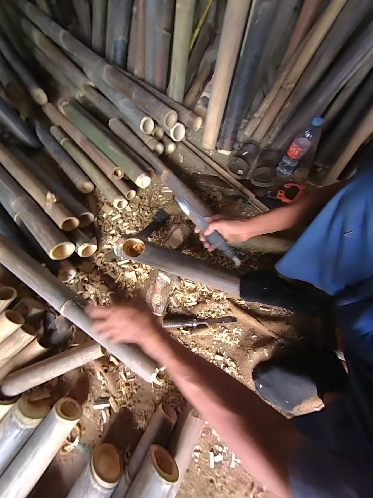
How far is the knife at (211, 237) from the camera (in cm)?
48.9
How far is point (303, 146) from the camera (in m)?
0.662
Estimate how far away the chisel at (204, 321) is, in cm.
52.4
